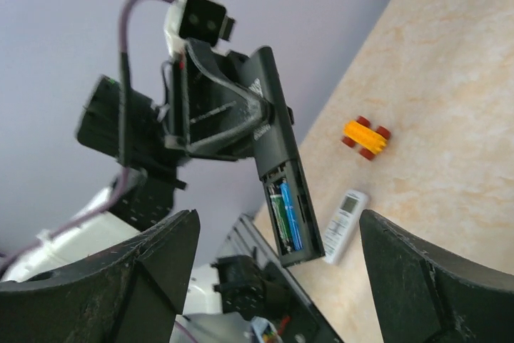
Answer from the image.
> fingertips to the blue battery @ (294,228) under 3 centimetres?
No.
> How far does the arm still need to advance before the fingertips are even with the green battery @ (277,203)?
3.3 centimetres along the approach axis.
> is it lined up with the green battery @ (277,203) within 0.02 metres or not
No.
